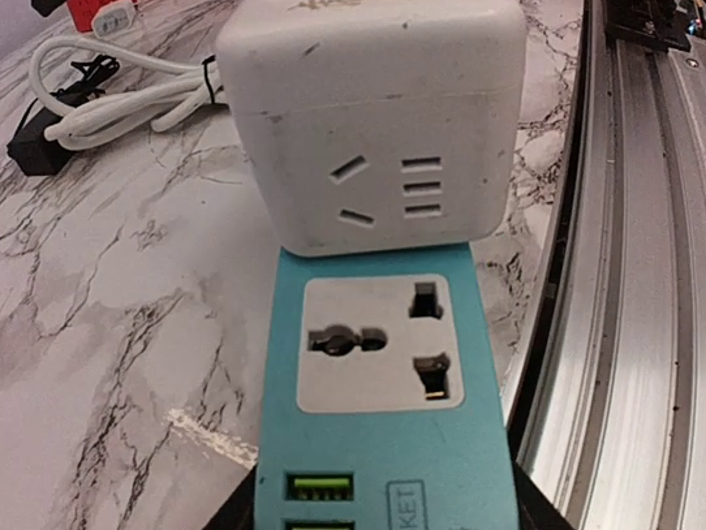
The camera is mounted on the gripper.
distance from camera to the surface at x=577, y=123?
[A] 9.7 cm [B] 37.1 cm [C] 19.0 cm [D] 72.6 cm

C

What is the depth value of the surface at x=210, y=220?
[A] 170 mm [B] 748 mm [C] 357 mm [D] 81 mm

A

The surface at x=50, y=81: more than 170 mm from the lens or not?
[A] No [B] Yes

B

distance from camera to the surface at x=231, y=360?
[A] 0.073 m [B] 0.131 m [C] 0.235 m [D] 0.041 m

B

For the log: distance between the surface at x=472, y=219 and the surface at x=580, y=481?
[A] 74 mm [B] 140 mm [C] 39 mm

A

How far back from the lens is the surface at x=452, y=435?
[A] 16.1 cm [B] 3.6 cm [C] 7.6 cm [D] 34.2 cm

C

